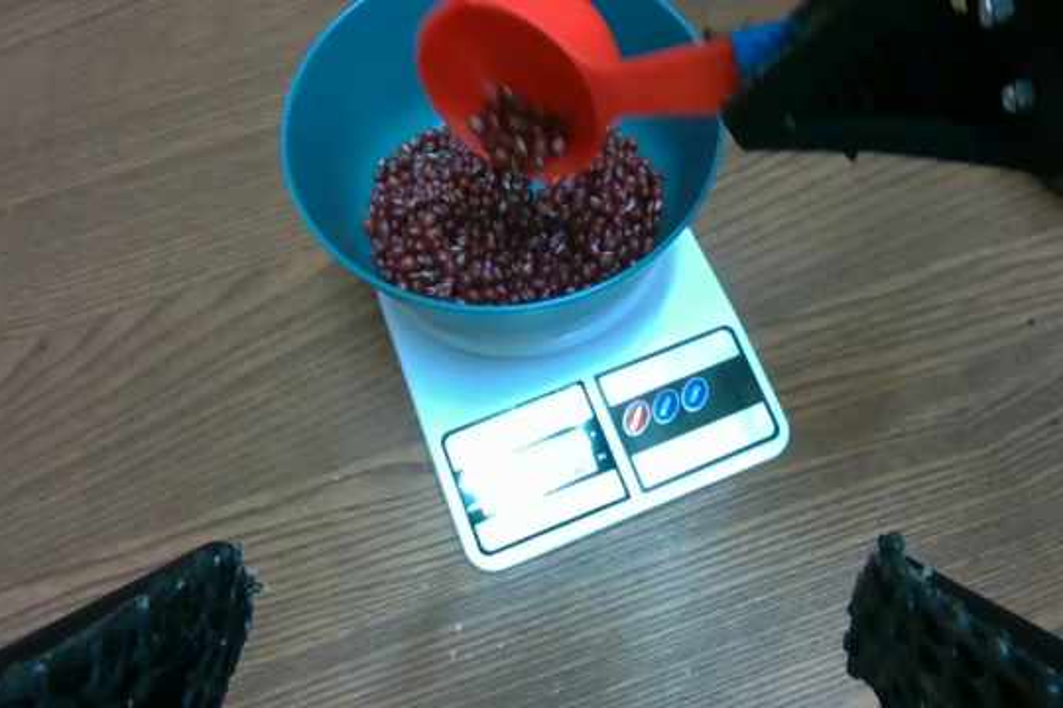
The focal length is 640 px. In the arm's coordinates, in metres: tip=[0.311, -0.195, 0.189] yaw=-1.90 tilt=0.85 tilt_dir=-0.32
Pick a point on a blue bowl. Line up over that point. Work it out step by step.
Blue bowl: at (359, 107)
Where the gripper would land: (563, 605)
Gap right in the picture ≈ -0.090 m
Gap up in the picture ≈ 0.202 m
Picture right, in the arm's axes = (cos(yaw), sin(yaw)) = (cos(-1.90), sin(-1.90)) = (-0.323, -0.946)
Picture up, in the arm's axes = (-sin(yaw), cos(yaw)) = (0.946, -0.323)
Move = gap right × picture right + gap up × picture up = -0.090 × (-0.323, -0.946) + 0.202 × (0.946, -0.323) = (0.220, 0.020) m
Goal = tip + move = (0.311, -0.195) + (0.220, 0.020) = (0.531, -0.175) m
Distance to move = √(0.220² + 0.020²) = 0.221 m
Lined up before the move (within 0.02 m)? 0.221 ≥ 0.02, so no
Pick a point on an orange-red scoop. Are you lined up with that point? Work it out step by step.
Orange-red scoop: at (526, 46)
Where the gripper would land: (563, 605)
Gap right in the picture ≈ -0.011 m
Gap up in the picture ≈ 0.149 m
Picture right, in the arm's axes = (cos(yaw), sin(yaw)) = (cos(-1.90), sin(-1.90)) = (-0.323, -0.946)
Picture up, in the arm's axes = (-sin(yaw), cos(yaw)) = (0.946, -0.323)
Move = gap right × picture right + gap up × picture up = -0.011 × (-0.323, -0.946) + 0.149 × (0.946, -0.323) = (0.145, -0.038) m
Goal = tip + move = (0.311, -0.195) + (0.145, -0.038) = (0.456, -0.233) m
Distance to move = √(0.145² + (-0.038)²) = 0.150 m
Lined up (within 0.02 m)? 0.150 ≥ 0.02, so no
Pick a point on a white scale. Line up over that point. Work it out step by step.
White scale: at (579, 431)
Where the gripper would land: (563, 605)
Gap right in the picture ≈ 0.007 m
Gap up in the picture ≈ 0.072 m
Picture right, in the arm's axes = (cos(yaw), sin(yaw)) = (cos(-1.90), sin(-1.90)) = (-0.323, -0.946)
Picture up, in the arm's axes = (-sin(yaw), cos(yaw)) = (0.946, -0.323)
Move = gap right × picture right + gap up × picture up = 0.007 × (-0.323, -0.946) + 0.072 × (0.946, -0.323) = (0.066, -0.030) m
Goal = tip + move = (0.311, -0.195) + (0.066, -0.030) = (0.377, -0.225) m
Distance to move = √(0.066² + (-0.030)²) = 0.072 m
Lined up before the move (within 0.02 m)? 0.072 ≥ 0.02, so no
